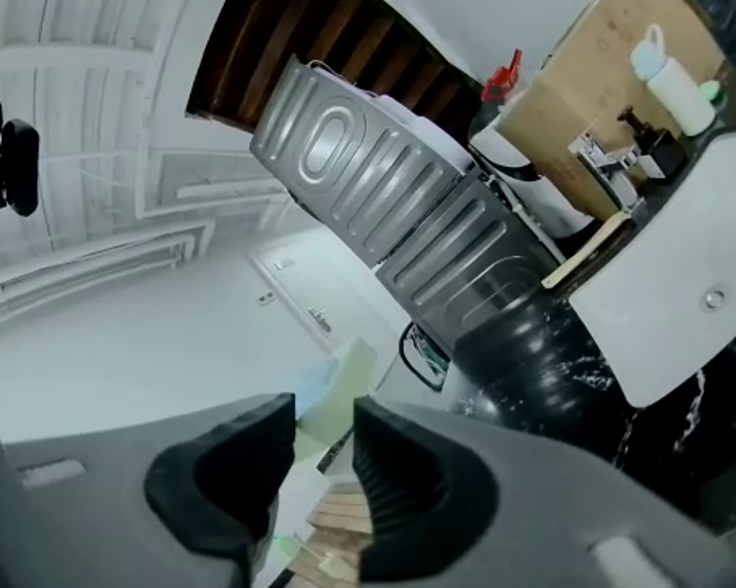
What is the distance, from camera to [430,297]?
92.6cm

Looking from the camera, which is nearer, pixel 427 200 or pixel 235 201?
pixel 427 200

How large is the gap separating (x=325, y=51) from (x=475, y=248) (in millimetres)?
1650

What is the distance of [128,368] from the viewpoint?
122.0 centimetres

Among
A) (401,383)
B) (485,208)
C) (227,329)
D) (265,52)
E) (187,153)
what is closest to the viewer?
(485,208)

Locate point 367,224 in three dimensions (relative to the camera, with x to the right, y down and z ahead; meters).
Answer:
(0.001, -0.264, 0.910)

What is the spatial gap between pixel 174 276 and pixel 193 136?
129.0 cm

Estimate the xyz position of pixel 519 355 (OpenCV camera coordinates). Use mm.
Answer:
(261, 106, 399)

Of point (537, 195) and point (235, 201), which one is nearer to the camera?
point (537, 195)

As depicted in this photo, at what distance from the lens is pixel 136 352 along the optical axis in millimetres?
1314

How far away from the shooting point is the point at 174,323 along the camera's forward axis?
162.7 cm

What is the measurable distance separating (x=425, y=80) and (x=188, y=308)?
285.9cm

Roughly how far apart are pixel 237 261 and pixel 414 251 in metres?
2.21

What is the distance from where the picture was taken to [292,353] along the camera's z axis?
2.25 metres

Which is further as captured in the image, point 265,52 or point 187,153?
point 187,153

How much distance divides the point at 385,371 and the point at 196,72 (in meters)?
3.23

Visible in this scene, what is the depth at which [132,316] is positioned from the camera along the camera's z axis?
4.578ft

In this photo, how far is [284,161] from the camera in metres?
0.93

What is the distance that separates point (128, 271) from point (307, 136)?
187.2 cm

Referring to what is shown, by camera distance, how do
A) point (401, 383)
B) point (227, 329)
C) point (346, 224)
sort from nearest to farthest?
point (346, 224) < point (227, 329) < point (401, 383)

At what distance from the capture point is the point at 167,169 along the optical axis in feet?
4.36

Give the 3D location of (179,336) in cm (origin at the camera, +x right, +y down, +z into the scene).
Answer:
(-150.7, 37.5, 160.6)

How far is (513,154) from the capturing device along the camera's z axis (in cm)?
113.0
